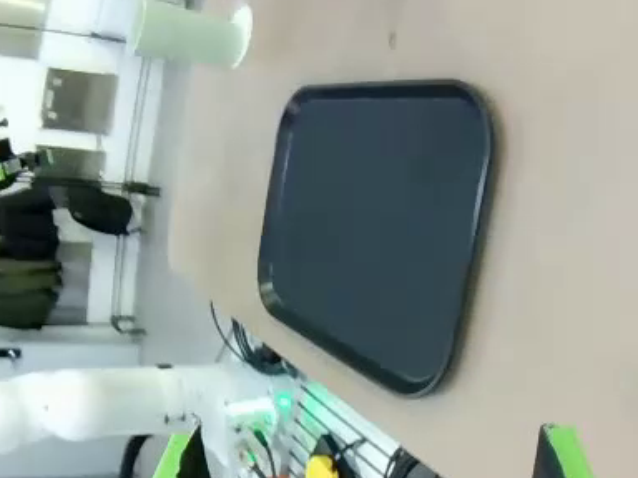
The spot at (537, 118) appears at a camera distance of 405 mm.
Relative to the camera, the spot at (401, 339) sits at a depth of 512 mm.
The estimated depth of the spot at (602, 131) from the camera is 359 mm.
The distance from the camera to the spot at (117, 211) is 4085 mm.
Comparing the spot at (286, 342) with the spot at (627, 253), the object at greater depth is the spot at (286, 342).
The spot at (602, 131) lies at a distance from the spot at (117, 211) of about 4059 mm.
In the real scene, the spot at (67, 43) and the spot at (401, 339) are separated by 4094 mm, point to point.
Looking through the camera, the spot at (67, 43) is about 3855 mm away.
